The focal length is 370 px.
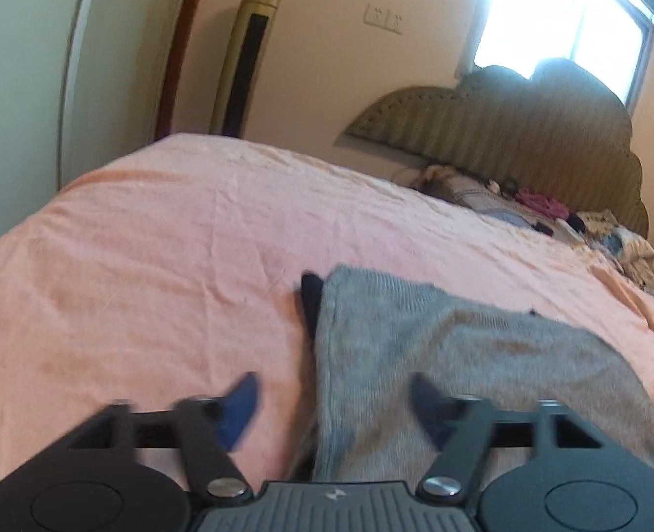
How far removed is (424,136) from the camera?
1.448 m

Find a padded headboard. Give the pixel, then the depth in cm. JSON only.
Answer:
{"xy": [512, 126], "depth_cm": 143.1}

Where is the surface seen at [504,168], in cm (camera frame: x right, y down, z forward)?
(81.9, -46.4, 152.8)

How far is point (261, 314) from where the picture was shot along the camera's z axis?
0.281m

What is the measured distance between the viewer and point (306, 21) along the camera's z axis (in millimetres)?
1218

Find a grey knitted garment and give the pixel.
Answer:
(463, 357)

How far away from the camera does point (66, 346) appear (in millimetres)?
190

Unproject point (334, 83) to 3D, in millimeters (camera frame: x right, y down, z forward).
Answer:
(27, -734, 1347)

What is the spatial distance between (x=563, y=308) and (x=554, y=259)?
0.268 meters

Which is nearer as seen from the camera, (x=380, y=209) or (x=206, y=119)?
(x=380, y=209)

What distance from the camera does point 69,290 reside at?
231 mm

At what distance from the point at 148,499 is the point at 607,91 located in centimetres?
218.0

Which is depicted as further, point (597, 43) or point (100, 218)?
point (597, 43)

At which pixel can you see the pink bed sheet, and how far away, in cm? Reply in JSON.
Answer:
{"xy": [144, 269], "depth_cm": 28.2}

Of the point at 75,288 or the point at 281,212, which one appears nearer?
the point at 75,288

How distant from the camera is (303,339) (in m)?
0.271

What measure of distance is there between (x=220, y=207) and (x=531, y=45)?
1.714 meters

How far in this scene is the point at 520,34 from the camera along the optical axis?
129.0 cm

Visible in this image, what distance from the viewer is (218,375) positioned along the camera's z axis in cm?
21.6

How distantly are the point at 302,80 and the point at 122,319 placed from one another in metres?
1.349
